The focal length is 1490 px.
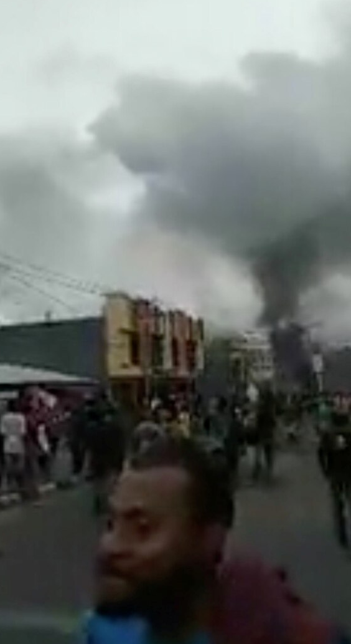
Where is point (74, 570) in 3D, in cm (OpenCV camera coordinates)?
(-79, 196, 1176)

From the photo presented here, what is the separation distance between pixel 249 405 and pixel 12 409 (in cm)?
558

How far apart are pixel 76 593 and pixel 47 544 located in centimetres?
461

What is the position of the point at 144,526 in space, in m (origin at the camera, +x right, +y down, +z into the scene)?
(-0.04, 0.26, 1.87)

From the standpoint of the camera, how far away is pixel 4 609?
22.1 ft

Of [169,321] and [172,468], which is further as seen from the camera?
[169,321]

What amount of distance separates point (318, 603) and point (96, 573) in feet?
23.8

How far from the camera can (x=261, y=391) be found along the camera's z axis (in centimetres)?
2322

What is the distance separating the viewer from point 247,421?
24846mm

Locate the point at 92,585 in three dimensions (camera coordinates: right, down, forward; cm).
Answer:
(-12, 38, 216)

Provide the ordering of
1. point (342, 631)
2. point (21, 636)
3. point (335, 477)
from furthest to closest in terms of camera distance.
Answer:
point (335, 477), point (21, 636), point (342, 631)

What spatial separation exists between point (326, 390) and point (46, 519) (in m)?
5.48

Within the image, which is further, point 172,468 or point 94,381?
point 94,381

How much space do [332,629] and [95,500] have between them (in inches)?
616

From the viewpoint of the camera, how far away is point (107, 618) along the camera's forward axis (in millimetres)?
1927

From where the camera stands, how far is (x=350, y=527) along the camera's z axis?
13.6 meters

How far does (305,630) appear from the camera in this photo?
1.76m

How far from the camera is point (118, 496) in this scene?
1.93 m

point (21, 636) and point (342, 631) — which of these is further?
point (21, 636)

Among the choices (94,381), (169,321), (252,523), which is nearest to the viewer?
(252,523)

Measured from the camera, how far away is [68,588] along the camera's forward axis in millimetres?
10518

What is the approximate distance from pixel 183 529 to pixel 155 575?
0.22 feet

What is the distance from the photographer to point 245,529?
14223 millimetres
